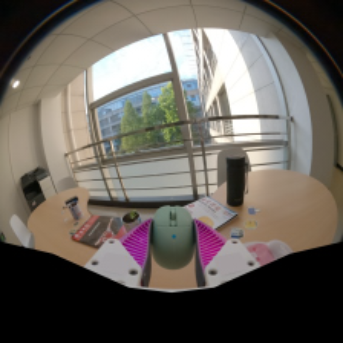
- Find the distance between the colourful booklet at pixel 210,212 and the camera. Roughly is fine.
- 20 in
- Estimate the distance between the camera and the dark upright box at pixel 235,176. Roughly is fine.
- 19 in
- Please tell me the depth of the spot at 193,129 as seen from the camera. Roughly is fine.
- 65 in
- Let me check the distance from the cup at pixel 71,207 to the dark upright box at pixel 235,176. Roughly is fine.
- 33 in
